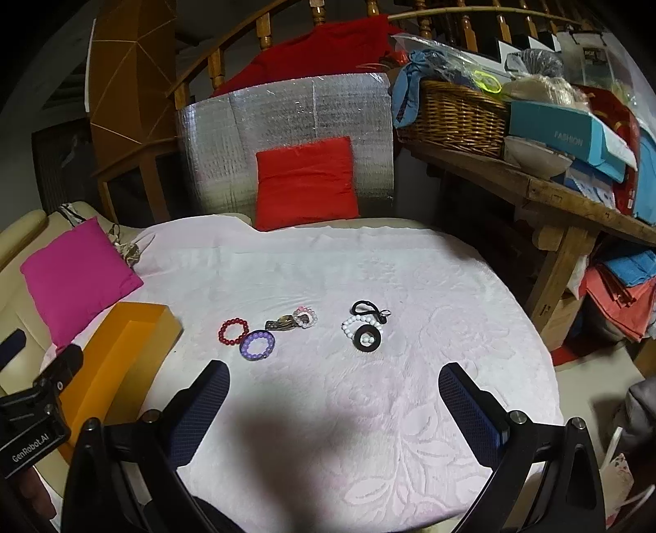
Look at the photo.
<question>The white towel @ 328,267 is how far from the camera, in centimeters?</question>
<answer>58.1 cm</answer>
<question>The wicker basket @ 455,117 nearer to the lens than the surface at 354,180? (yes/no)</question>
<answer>yes</answer>
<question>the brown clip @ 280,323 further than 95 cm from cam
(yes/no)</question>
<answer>no</answer>
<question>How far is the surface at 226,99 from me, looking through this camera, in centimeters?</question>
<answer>81.9 cm</answer>
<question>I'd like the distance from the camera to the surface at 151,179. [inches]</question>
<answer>33.3 in</answer>
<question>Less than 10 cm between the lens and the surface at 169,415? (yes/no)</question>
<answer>yes</answer>
